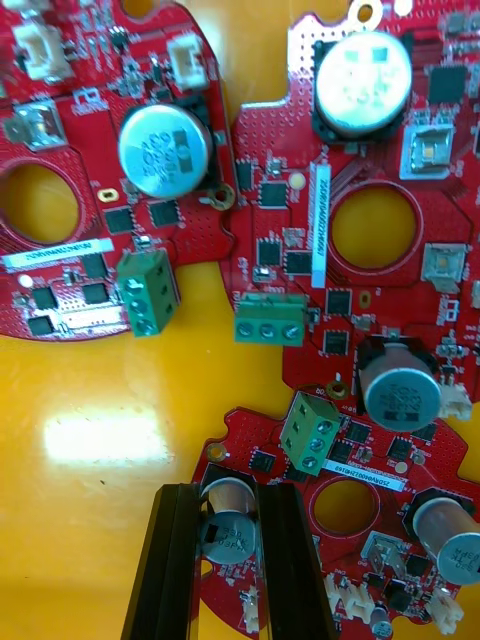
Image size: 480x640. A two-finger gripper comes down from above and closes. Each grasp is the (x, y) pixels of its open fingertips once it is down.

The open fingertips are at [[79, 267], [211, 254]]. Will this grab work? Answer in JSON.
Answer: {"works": true}

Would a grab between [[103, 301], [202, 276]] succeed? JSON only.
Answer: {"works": true}

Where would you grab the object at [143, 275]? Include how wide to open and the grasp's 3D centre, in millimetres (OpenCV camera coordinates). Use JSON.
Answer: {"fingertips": [[105, 299], [197, 271]], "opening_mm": 24, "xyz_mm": [-19, -6, 95]}

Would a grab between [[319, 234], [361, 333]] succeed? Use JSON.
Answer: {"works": false, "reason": "misses"}

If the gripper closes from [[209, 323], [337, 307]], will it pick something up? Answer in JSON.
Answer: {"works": true}

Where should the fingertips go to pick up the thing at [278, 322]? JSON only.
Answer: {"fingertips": [[269, 369], [273, 250]]}

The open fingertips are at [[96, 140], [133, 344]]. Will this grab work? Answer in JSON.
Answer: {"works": false, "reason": "slips"}

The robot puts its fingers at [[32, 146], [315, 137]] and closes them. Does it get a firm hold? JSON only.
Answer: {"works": true}

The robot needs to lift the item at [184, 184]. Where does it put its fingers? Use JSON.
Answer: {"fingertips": [[117, 46], [216, 229]]}

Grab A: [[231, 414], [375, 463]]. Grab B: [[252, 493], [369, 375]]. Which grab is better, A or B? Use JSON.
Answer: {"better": "A", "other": "blocked"}

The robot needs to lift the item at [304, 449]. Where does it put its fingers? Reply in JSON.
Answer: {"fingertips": [[243, 417], [370, 452]]}

